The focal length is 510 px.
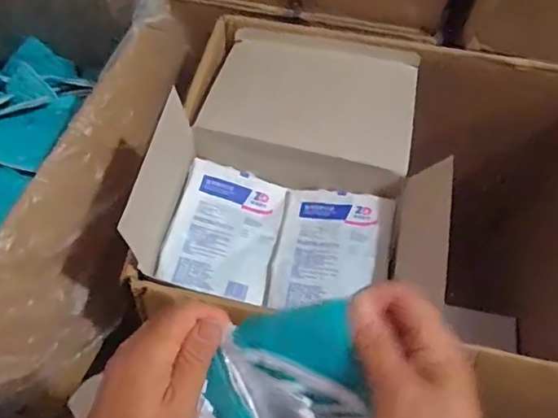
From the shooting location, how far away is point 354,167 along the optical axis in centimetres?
63.1

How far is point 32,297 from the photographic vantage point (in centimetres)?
54.6

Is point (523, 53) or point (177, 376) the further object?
point (523, 53)

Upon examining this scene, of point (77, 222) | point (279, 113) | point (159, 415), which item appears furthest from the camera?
point (279, 113)

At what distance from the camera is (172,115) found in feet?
1.81

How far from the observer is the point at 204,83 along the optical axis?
2.184 ft

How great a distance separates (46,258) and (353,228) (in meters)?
0.35

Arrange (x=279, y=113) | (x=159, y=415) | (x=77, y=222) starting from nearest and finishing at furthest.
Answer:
(x=159, y=415) → (x=77, y=222) → (x=279, y=113)

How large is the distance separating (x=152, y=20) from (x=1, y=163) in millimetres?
275

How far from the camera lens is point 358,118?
670mm

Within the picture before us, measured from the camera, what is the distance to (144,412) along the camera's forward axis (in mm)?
279

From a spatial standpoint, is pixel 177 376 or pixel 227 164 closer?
pixel 177 376

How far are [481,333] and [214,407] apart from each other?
0.64m

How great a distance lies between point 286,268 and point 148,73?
1.074 feet

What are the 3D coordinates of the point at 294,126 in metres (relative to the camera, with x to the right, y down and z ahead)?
(0.020, -0.106, 0.661)

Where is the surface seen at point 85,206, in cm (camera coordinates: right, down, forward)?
(-23.0, -0.2, 61.3)

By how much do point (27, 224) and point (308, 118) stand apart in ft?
1.17

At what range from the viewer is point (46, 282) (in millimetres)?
562

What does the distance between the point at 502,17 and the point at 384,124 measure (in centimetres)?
19.9

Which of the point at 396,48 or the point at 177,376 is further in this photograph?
the point at 396,48

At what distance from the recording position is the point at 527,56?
26.58 inches

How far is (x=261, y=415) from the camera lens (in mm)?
304

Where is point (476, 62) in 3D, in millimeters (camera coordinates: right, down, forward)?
(267, -198, 695)
